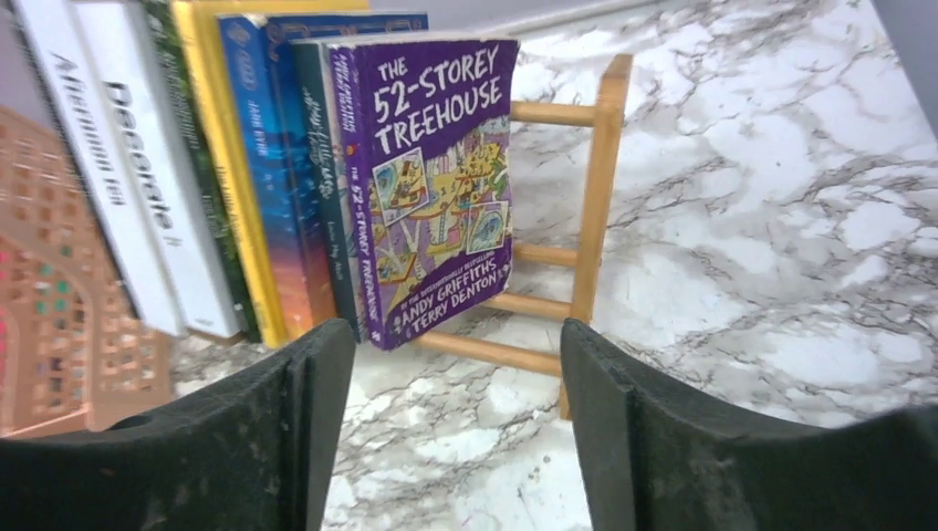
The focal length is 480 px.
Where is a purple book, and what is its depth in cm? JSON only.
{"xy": [421, 85], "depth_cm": 27.9}
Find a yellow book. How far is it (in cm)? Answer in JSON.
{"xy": [236, 168], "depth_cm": 27.7}
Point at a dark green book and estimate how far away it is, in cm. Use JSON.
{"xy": [164, 35], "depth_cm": 24.6}
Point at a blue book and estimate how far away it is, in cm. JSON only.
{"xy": [301, 212], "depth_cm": 29.0}
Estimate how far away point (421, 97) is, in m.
0.28
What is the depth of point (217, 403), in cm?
8.3
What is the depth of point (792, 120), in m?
0.44
